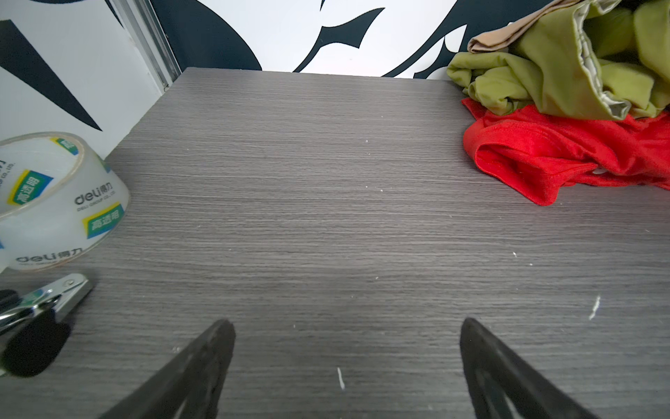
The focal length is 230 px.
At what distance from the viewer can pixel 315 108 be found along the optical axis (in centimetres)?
32.5

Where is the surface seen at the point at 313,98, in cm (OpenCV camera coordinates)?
(-4.3, -13.9, 34.1)

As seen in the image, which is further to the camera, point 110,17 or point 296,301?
point 110,17

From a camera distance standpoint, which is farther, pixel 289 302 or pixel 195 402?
pixel 289 302

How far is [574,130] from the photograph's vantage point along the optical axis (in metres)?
0.22

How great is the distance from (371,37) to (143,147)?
355 mm

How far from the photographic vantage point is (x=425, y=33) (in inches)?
14.94

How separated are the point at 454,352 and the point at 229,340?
0.434 ft

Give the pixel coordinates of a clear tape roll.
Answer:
(54, 203)

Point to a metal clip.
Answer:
(54, 297)

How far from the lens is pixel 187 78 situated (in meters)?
0.36

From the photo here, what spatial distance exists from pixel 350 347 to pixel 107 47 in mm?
470

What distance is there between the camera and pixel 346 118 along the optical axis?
312 millimetres

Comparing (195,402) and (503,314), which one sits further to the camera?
(503,314)

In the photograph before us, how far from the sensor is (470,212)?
0.717 ft

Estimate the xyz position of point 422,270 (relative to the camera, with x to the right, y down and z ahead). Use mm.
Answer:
(62, 50, 181)

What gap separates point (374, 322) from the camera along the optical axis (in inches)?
6.16

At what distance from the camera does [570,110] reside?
0.21 m

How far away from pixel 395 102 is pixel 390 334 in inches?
11.42

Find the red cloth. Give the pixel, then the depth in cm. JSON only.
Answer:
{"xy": [543, 160], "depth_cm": 22.1}
